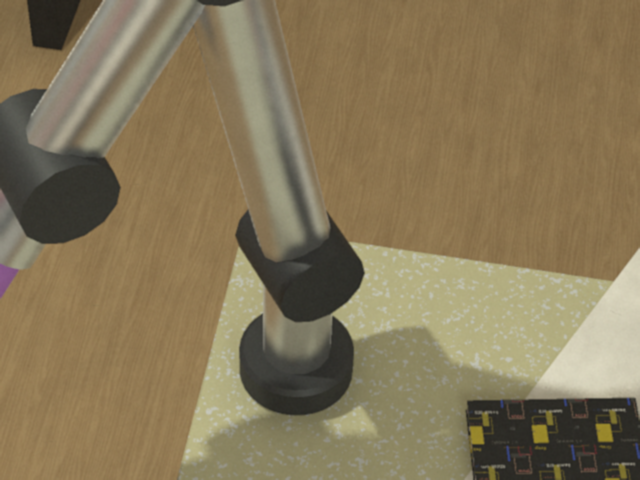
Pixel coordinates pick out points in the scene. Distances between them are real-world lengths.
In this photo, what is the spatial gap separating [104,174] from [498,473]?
45.1 centimetres

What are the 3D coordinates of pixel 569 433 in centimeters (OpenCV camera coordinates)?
(20.8, 16.1, 152.2)

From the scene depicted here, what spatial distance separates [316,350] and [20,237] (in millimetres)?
334

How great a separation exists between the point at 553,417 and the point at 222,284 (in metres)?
0.996

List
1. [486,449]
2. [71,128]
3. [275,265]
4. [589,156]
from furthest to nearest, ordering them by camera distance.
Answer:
[589,156], [486,449], [275,265], [71,128]

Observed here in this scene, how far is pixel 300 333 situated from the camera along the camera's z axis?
4.879ft

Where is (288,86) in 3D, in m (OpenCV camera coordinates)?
(-0.022, -0.106, 1.267)

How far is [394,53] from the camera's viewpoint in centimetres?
276.6

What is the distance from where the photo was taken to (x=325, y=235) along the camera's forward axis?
1.414 metres

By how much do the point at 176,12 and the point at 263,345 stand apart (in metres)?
0.447

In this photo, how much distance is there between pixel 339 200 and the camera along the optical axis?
101.25 inches

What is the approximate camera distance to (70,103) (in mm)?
1211

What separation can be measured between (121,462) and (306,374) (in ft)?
2.638

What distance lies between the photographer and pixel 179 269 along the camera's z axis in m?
2.483

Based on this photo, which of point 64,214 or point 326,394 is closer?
point 64,214

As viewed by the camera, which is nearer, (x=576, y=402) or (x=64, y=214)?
(x=64, y=214)

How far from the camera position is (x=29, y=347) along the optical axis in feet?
7.845

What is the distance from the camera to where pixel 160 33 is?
117.2cm

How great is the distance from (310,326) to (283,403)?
0.275 ft

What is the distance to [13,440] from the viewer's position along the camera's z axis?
7.535ft

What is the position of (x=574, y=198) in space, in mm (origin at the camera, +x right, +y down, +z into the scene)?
(360, -59, 2587)

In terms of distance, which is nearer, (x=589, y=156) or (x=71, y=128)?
(x=71, y=128)

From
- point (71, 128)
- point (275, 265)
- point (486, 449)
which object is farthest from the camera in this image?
point (486, 449)
